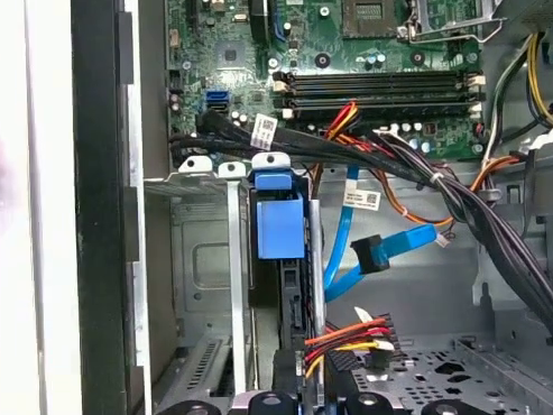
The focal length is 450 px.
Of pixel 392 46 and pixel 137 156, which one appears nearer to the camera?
pixel 137 156

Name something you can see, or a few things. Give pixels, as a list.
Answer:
- blue flat disk wire [375, 254]

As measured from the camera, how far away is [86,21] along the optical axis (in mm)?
185

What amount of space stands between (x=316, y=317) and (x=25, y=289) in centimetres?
26.7

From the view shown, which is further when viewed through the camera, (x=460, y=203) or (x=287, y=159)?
(x=460, y=203)

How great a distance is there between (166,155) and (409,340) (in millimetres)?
239

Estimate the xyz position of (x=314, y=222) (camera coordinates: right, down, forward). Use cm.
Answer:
(1.8, 0.7, 21.2)

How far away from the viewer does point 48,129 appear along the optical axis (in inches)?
14.23

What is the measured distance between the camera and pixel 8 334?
14.14 inches

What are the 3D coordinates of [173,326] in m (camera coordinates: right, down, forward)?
(-0.077, 0.089, 0.334)

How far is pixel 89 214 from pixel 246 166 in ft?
0.23

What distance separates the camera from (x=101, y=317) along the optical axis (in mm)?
183

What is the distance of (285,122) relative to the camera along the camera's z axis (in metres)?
0.34

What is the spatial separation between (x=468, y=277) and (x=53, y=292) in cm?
33.5

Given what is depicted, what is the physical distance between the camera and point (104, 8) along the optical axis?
18.5 cm

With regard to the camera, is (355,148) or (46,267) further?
(46,267)

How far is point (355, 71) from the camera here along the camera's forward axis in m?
0.34

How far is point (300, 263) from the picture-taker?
0.682ft
